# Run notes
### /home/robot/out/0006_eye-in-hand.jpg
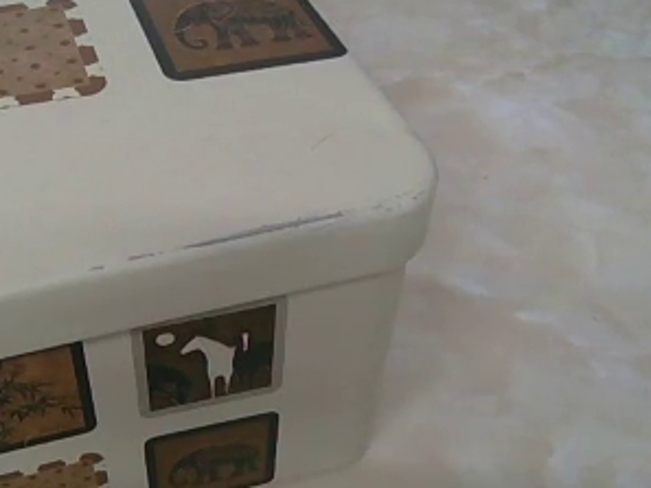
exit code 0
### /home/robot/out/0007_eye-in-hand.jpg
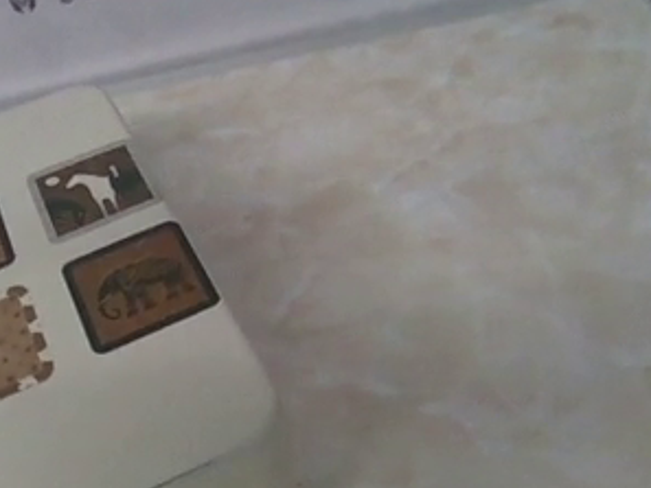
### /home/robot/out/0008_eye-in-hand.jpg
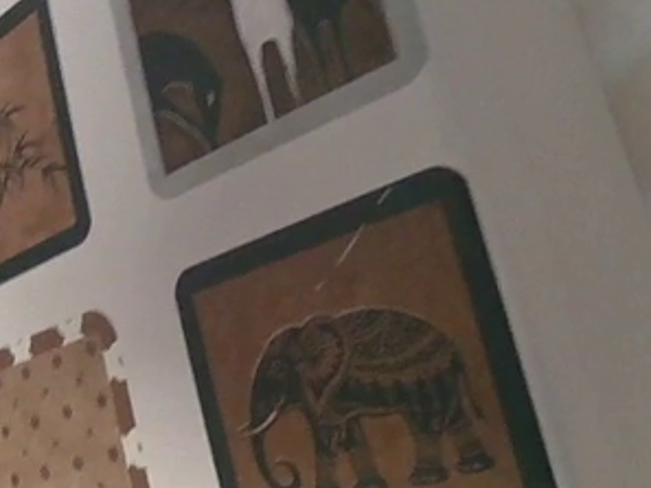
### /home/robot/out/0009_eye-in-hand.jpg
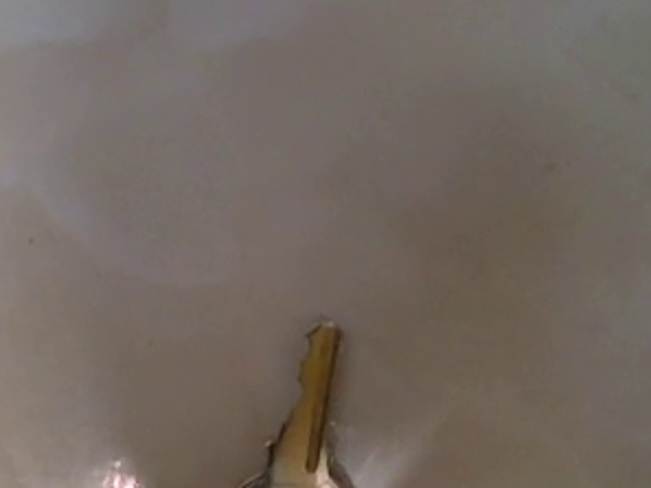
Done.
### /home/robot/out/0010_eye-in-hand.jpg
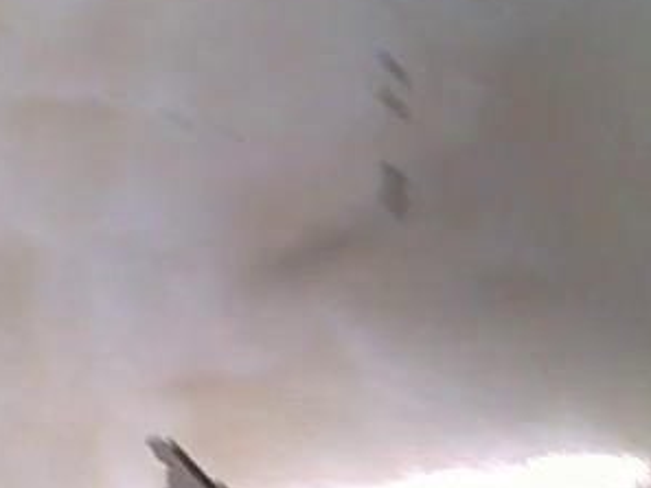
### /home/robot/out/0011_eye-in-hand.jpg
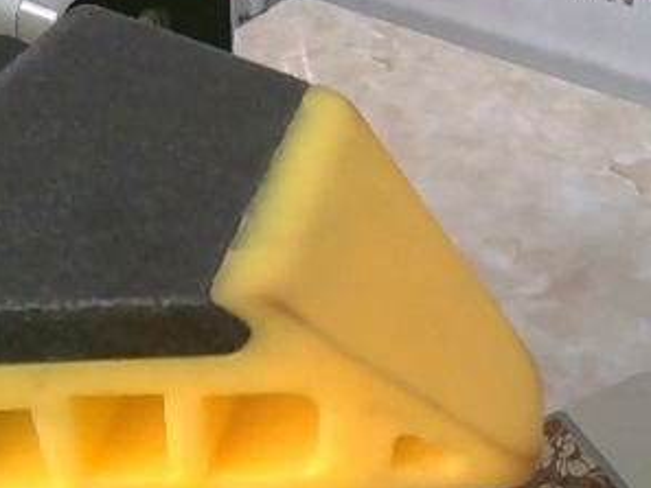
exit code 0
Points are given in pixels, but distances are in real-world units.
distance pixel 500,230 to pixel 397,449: 434 mm.
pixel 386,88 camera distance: 629 mm.
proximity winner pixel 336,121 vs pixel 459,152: Pixel 336,121.
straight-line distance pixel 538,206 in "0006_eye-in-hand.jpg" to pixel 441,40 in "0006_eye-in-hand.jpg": 105 mm.
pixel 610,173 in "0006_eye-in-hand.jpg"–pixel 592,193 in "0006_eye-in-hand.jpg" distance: 14 mm.
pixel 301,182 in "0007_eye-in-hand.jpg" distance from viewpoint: 399 mm.
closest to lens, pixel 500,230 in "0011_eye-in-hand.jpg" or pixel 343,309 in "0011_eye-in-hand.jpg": Pixel 343,309 in "0011_eye-in-hand.jpg".
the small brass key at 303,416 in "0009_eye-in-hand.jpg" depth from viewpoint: 87 mm.
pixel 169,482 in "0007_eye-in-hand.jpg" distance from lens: 207 mm.
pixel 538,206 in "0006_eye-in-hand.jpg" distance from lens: 286 mm.
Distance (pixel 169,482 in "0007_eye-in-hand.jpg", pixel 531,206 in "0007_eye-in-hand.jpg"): 220 mm.
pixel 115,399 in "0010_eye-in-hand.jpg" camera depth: 138 mm.
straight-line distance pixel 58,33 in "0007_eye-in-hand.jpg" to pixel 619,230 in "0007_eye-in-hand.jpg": 314 mm.
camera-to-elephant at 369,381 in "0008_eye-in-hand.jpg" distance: 100 mm.
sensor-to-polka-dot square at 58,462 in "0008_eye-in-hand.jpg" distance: 126 mm.
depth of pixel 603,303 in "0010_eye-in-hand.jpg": 120 mm.
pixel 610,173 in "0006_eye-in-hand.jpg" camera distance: 302 mm.
